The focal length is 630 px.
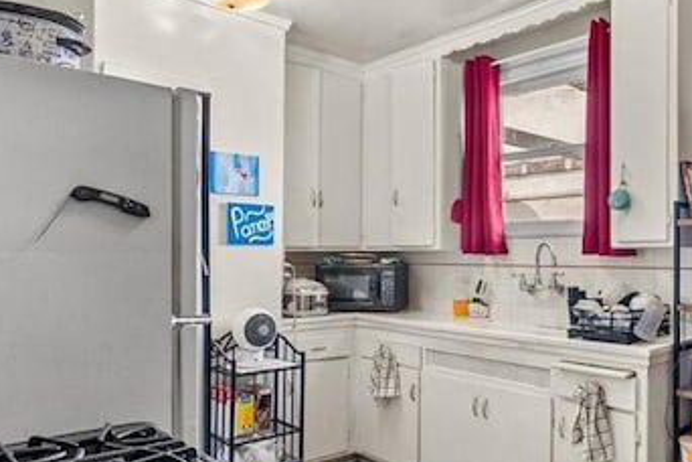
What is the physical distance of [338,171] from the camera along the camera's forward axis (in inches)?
160

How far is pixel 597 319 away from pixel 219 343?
5.88 ft

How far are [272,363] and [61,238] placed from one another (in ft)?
6.61

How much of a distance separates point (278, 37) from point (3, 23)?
2.32 meters

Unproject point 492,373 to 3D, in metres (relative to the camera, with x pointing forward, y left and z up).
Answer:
(2.89, -0.70, -0.68)

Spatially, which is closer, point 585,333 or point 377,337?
point 585,333

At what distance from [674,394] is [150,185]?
205 cm

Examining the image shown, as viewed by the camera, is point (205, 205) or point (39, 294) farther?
point (205, 205)

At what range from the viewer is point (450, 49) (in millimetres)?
3565

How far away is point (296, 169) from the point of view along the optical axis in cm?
390

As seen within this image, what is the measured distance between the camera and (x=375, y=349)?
3.58 m

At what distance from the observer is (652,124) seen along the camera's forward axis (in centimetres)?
248

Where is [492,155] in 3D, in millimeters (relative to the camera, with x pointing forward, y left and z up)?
(3422, -825, 422)

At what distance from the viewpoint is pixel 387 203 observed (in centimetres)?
398

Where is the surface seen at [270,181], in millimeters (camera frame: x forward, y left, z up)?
(3466, 376, 261)

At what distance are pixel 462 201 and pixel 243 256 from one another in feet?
4.09

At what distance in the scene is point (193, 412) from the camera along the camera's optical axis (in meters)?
1.46

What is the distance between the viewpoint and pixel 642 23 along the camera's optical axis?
2.52 m

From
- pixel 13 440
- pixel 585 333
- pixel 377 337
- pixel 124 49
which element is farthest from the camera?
pixel 377 337

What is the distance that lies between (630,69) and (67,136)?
2.22 metres

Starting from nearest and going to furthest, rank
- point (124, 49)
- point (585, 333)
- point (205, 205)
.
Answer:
point (205, 205) < point (585, 333) < point (124, 49)

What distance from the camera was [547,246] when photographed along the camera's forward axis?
3.25 meters
